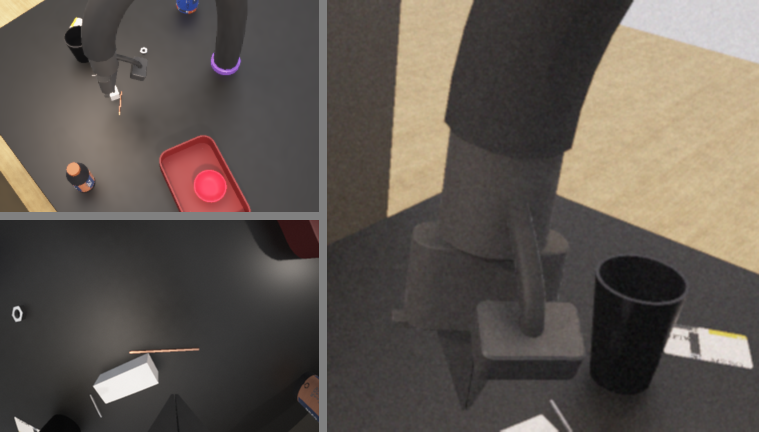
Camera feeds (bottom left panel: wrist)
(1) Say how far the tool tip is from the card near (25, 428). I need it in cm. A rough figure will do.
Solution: 34 cm
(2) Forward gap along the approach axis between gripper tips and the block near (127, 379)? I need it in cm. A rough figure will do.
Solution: 5 cm
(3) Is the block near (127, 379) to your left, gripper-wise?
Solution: yes
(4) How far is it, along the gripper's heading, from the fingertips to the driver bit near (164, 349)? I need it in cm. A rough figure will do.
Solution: 8 cm
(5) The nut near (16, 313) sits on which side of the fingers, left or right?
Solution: left
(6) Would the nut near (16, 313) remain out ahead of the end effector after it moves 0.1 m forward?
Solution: no
